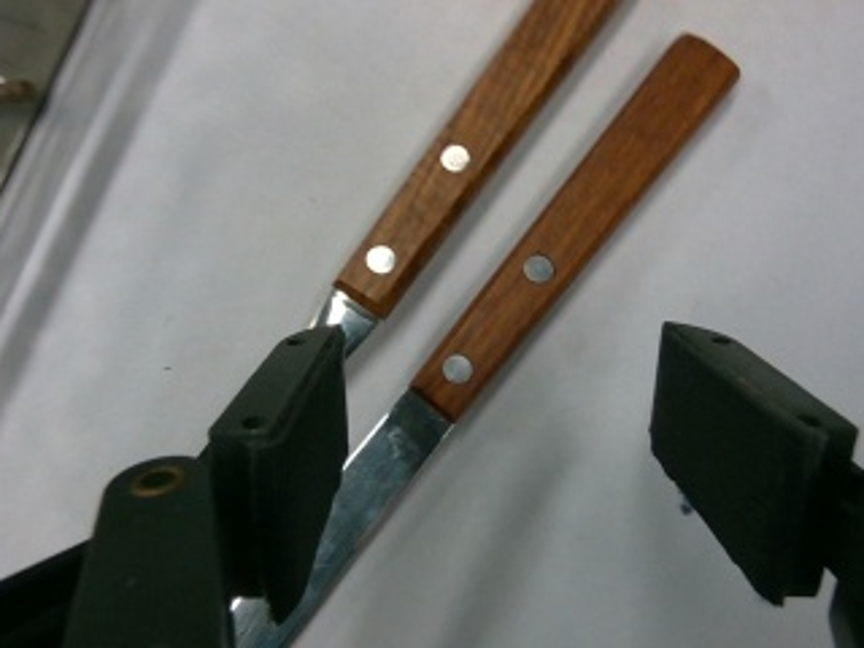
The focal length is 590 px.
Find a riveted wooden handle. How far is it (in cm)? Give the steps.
Position in the image: (695, 74)
Opposite edges: (435, 404), (714, 49)
Span in the image = √((714 - 435)² + (404 - 49)²) = 452 px
True span ≈ 9.5 cm
Distance from the camera = focal length · true span / span in the image = 590 · 9.5 / 452 = 12.4 cm
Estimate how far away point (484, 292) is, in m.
0.124
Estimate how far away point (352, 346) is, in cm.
12.7
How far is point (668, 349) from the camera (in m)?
0.093
